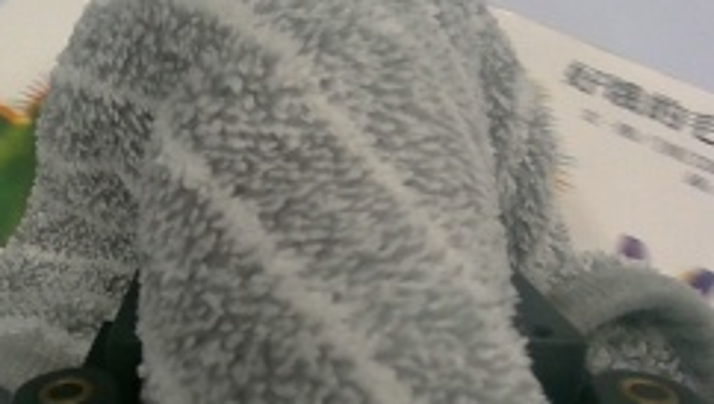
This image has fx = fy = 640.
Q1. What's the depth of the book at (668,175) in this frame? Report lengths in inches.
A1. 5.9

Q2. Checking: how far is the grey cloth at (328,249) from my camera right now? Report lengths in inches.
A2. 2.4

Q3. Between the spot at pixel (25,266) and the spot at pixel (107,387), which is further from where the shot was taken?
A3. spot at pixel (25,266)

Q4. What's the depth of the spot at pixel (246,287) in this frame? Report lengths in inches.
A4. 2.4

